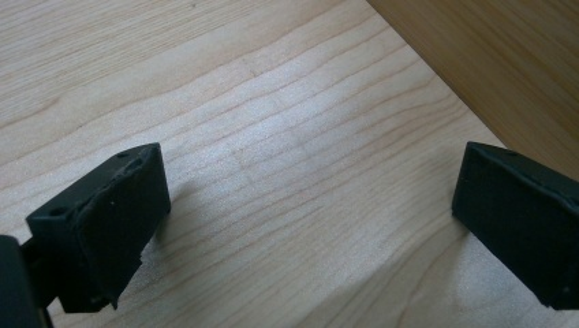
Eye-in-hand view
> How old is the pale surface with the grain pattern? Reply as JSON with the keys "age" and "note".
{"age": null, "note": "The photo can't show how old the surface is."}
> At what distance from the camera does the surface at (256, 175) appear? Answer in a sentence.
The surface at (256, 175) lies at roughly 10.0cm from the camera.
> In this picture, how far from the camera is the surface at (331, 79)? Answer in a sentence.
Judging by eye, the surface at (331, 79) is 11.4cm from the camera.
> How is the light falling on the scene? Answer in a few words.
Soft light with a pale sheen
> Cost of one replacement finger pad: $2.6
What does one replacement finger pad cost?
One replacement finger pad costs $2.6.
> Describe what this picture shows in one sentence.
Dark gripper fingers are held apart over a bare, pale wood-grain surface, with a browner wood-grain area in the top right corner.
